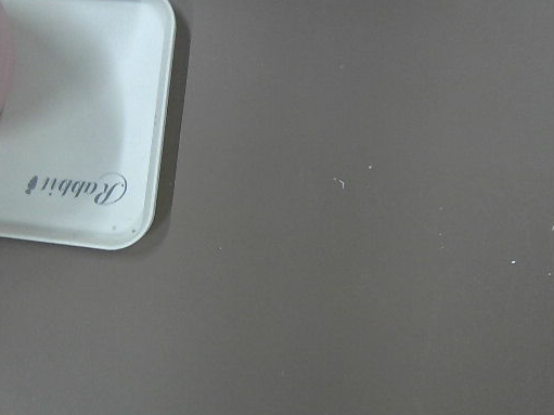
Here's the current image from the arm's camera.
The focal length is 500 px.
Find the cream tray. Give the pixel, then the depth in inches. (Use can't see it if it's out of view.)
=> (x=63, y=153), 16.6 inches
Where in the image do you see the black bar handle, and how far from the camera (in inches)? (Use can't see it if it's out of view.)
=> can't see it
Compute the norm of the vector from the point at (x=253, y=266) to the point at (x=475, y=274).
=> 6.8 inches
